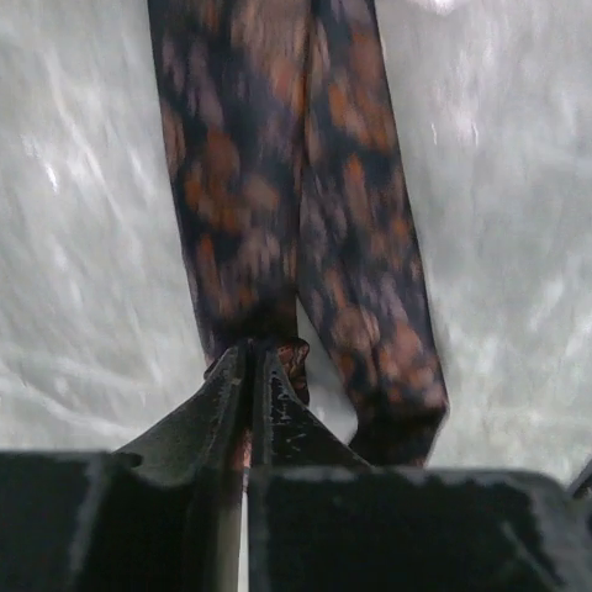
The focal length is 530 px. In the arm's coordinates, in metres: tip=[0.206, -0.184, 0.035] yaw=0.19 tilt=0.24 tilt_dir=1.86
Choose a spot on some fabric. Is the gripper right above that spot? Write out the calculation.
Fabric: at (284, 160)
Going straight down, the gripper lands at: (258, 328)
Offset right in the image: about 0.007 m
Offset up in the image: about 0.051 m
Image right, in the arm's axes = (cos(yaw), sin(yaw)) = (cos(0.19), sin(0.19)) = (0.982, 0.189)
Image up, in the arm's axes = (-sin(yaw), cos(yaw)) = (-0.189, 0.982)
Move = offset right * image right + offset up * image up = 0.007 * (0.982, 0.189) + 0.051 * (-0.189, 0.982) = (-0.003, 0.051) m
New position = tip + move = (0.206, -0.184) + (-0.003, 0.051) = (0.203, -0.133) m
Distance to move = sqrt((-0.003)^2 + 0.051^2) = 0.051 m
Lined up (within 0.02 m)? 0.051 >= 0.02, so no
